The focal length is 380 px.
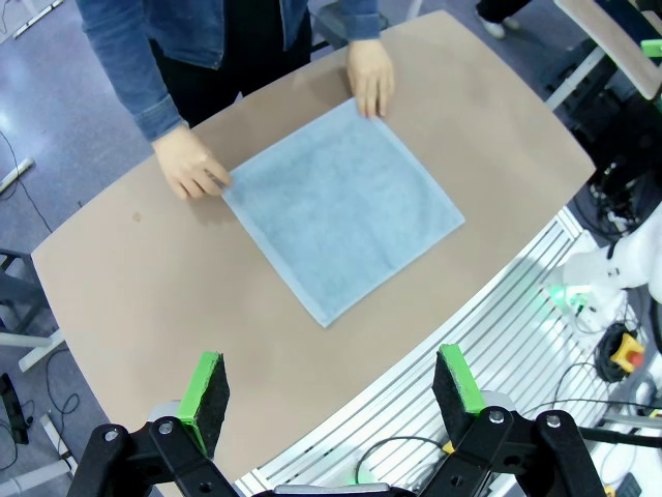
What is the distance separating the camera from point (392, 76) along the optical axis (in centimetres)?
69.5

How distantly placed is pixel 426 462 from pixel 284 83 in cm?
87.2

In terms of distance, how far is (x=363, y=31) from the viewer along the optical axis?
0.650 metres

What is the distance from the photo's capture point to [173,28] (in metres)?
0.578

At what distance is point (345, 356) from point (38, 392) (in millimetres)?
1619

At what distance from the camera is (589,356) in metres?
0.787

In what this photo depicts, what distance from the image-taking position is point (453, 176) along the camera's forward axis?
722 millimetres

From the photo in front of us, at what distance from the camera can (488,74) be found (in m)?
0.810

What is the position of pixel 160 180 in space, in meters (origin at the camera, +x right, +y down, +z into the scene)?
(-0.330, -0.146, 0.674)

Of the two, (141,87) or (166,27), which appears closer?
(141,87)

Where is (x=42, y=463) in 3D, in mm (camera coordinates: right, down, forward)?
(-1367, 990, 1199)

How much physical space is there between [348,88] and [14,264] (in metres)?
1.820

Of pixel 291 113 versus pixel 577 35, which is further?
pixel 577 35

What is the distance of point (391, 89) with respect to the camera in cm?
71.1

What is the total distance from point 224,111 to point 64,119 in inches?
65.34

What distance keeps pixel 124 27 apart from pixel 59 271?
0.475m

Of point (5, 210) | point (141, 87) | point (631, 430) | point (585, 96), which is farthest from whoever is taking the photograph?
point (585, 96)

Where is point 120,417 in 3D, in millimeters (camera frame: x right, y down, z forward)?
(-375, 290, 556)

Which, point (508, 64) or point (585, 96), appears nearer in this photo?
point (585, 96)

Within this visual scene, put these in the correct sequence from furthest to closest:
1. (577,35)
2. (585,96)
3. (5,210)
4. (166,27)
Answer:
1. (577,35)
2. (585,96)
3. (5,210)
4. (166,27)

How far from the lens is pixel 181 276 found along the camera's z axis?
24.84 inches

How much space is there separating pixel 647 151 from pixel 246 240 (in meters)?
2.001

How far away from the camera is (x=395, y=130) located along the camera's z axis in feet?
2.424
